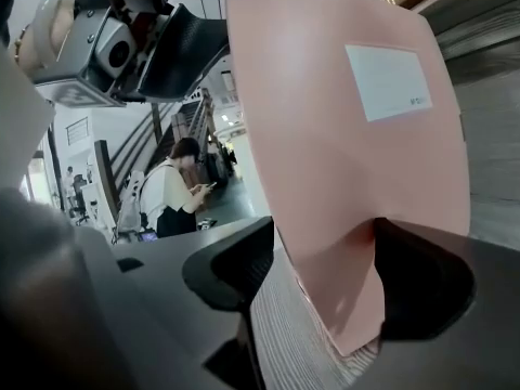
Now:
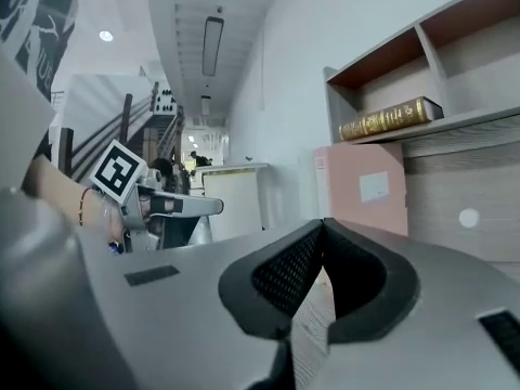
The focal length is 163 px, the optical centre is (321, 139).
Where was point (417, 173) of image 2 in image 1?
[495, 73]
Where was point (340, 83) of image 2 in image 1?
out of view
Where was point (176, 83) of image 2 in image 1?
hidden
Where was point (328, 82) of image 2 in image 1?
out of view
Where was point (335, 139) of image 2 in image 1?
hidden
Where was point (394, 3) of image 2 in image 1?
out of view
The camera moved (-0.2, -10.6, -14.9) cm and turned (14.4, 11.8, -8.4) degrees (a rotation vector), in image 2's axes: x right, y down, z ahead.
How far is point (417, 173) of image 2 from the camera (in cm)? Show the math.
Match in image 1: (495, 73)
Lens distortion: too large to triangulate
Depth ≈ 40.1 cm
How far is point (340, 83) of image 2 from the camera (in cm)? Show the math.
Match in image 1: out of view, so can't triangulate
Depth ≈ 52.7 cm
